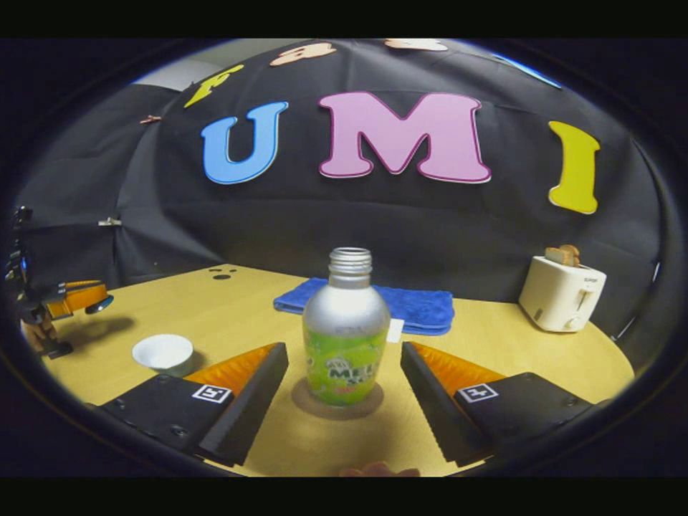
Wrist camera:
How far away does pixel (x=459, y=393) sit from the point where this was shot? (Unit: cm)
7.1 cm
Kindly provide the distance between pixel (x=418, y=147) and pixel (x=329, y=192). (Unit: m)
0.235 m
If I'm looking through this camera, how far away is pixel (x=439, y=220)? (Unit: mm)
476 mm
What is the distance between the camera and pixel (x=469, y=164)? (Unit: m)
0.408 m
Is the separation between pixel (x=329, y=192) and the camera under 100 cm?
yep
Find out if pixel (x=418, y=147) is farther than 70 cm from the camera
nope
